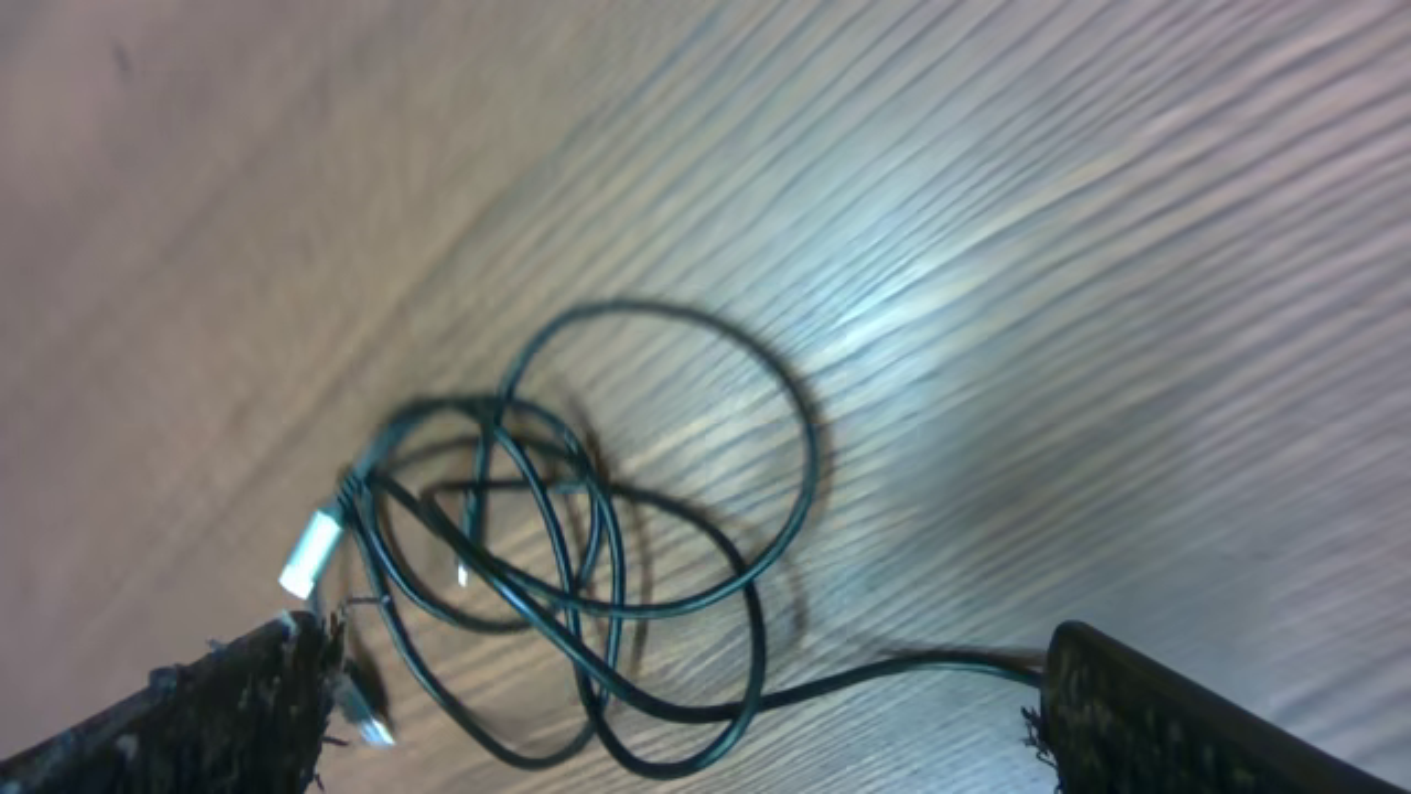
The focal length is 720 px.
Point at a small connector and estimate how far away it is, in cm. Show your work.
Position in the image: (311, 554)
Edge pixels: (291, 594), (335, 507)
Size in the image = √((335 − 291)² + (594 − 507)²) = 97 px
Real size ≈ 3.2 cm
Depth = focal length × real size / size in the image = 720 × 3.2 / 97 = 23.8 cm
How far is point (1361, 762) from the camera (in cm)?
20.3
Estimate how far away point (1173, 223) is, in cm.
21.3
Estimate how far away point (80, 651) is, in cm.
36.8
